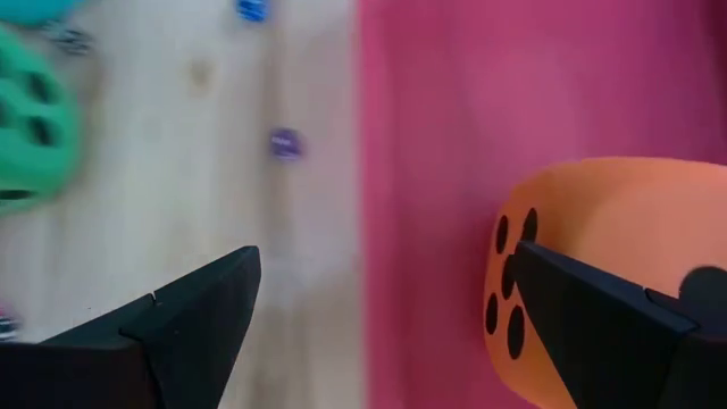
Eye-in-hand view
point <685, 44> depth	189 mm
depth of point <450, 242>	183 mm
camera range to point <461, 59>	200 mm
